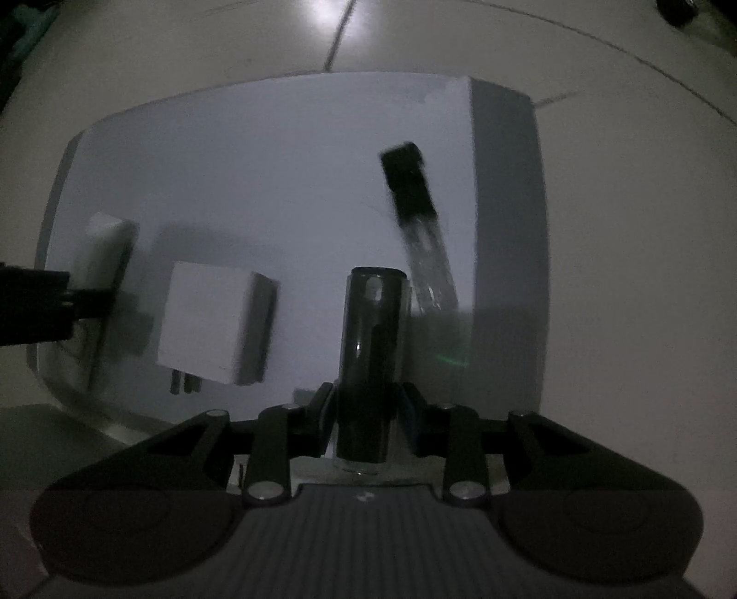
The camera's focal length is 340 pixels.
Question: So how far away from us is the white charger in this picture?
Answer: 172 mm

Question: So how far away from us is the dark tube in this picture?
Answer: 133 mm

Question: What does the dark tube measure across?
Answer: 23 mm

